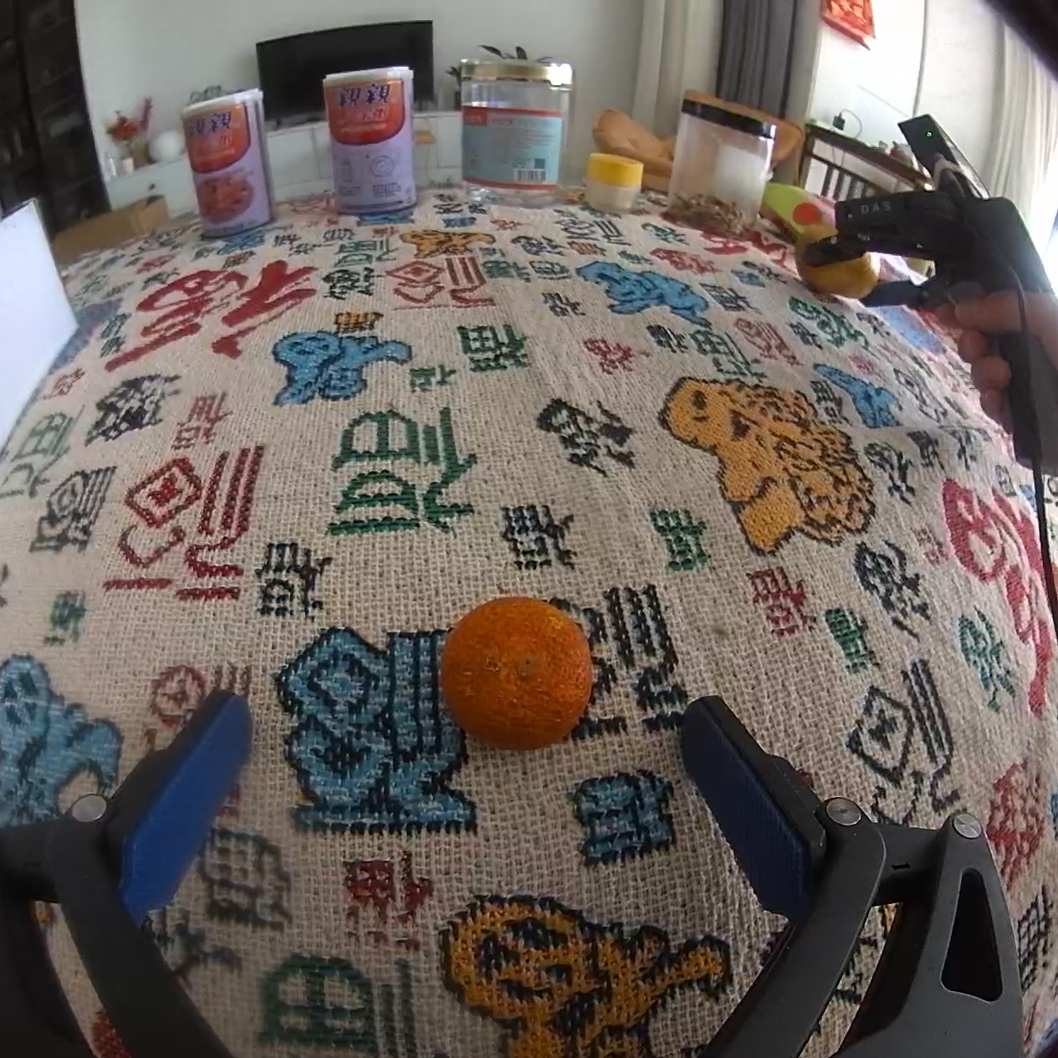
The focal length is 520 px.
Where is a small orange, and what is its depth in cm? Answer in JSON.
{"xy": [513, 662], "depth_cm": 9.5}
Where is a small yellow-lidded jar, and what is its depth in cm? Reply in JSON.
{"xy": [610, 175], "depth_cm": 31.6}
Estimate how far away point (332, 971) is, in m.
0.076
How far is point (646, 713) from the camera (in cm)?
11.0
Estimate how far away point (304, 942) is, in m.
0.079
